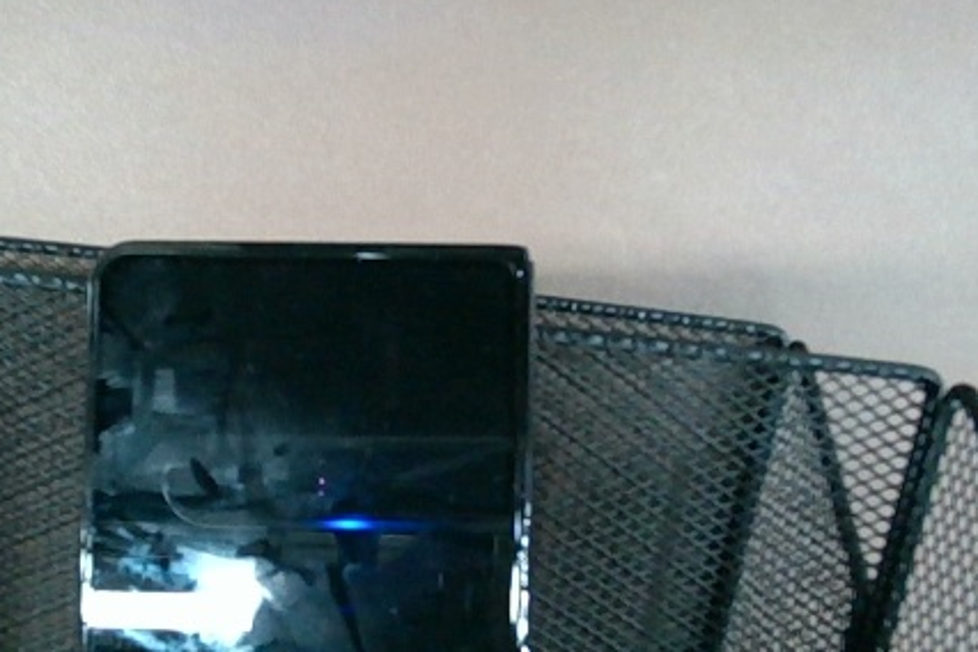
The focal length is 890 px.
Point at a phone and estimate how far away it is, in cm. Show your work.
Location: (308, 501)
Edge pixels: (87, 491), (527, 499)
Size in pixels = sqrt((527 - 87)^2 + (499 - 491)^2) = 440 px
Actual size: about 7.0 cm
Depth = focal length * actual size / size in pixels = 890 * 7.0 / 440 = 14.2 cm
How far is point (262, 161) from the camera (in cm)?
21.6
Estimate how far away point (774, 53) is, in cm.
21.8
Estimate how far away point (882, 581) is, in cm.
16.2
